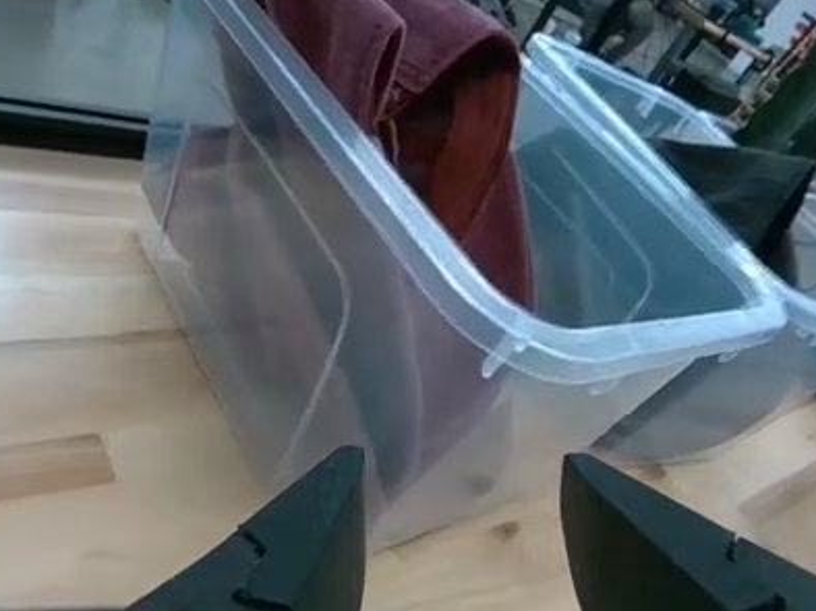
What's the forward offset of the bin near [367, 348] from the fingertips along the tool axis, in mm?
104 mm.
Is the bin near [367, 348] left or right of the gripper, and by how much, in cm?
Left 2.4 cm.
